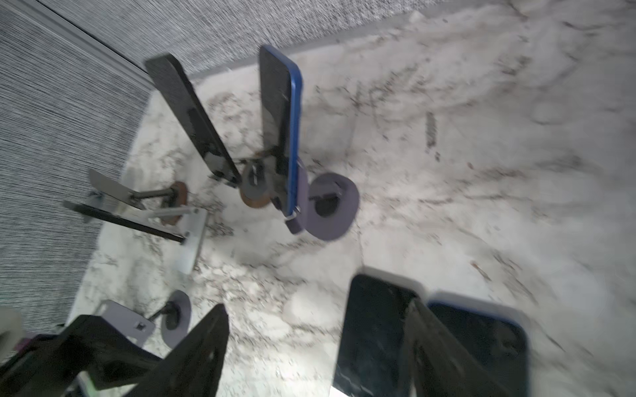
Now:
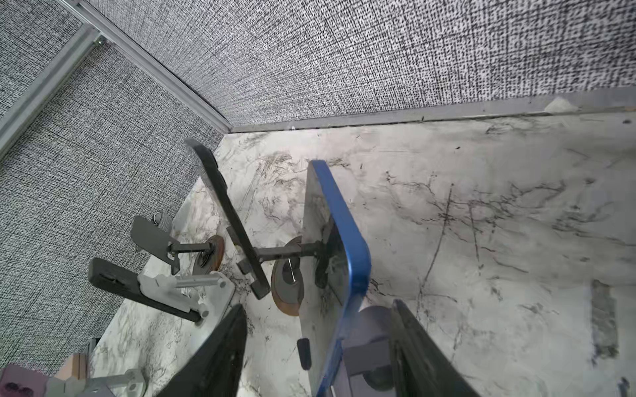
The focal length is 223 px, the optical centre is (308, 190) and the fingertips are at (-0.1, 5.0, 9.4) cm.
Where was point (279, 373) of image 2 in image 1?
[260, 245]
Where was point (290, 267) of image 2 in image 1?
[254, 173]
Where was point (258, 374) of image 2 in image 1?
[244, 254]
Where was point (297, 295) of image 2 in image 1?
[263, 190]
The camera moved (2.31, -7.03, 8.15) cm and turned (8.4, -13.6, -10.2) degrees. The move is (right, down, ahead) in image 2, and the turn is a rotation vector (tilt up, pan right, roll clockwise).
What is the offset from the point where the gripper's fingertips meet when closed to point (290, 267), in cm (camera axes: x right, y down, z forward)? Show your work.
Same point in image 1: (254, 173)
Lens distortion: small, but non-square pixels can throw off triangulation
Estimated depth: about 28.4 cm
Right of the camera: about -2.3 cm
Down from the camera: about 9.2 cm
Offset = (right, down, depth) - fingertips = (-2.3, 9.2, 28.4) - (-0.1, 5.0, 9.4) = (-2.2, 4.2, 19.0) cm
Between the fingers? no
